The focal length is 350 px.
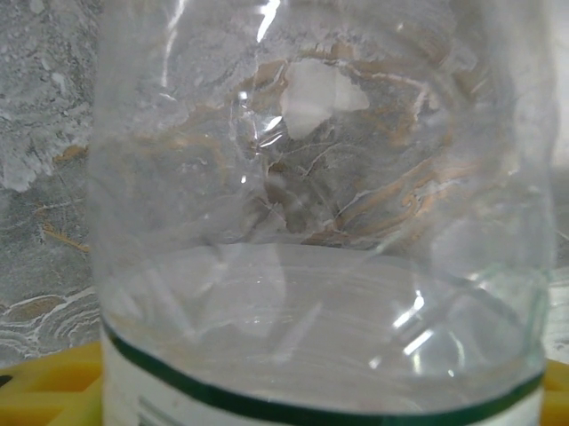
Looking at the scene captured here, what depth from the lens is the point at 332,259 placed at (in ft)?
0.297

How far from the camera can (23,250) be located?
0.092 meters

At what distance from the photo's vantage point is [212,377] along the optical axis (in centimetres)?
8.3

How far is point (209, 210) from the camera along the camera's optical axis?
0.090m

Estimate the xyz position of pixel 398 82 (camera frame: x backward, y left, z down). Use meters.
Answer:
(-0.085, -0.027, -0.032)

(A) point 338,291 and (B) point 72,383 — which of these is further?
(A) point 338,291

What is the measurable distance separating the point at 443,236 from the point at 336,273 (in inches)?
1.15

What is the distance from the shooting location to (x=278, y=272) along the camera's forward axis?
9.0cm

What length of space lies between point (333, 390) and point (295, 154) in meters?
0.058

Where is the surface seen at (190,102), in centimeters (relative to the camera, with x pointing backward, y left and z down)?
(-8.6, 2.4, -2.8)

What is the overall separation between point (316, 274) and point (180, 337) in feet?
0.123

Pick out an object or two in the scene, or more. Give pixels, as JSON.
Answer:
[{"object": "clear bottle", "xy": [293, 177]}]

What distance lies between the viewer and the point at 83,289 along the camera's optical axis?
93mm

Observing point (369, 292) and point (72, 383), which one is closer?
point (72, 383)

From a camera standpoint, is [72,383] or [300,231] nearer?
[72,383]

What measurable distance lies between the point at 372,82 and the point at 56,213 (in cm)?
8.8

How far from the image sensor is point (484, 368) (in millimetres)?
68

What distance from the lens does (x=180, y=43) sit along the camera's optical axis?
85 millimetres
